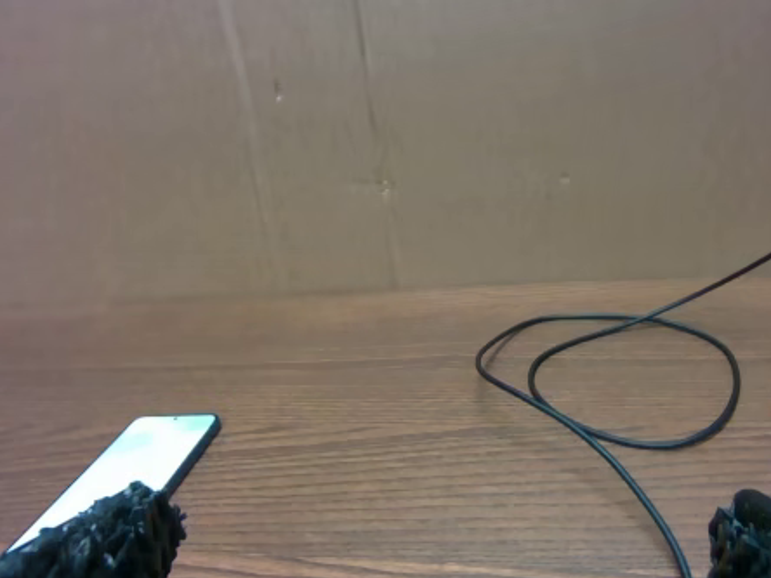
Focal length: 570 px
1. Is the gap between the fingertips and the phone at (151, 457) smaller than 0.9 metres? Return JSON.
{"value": true}
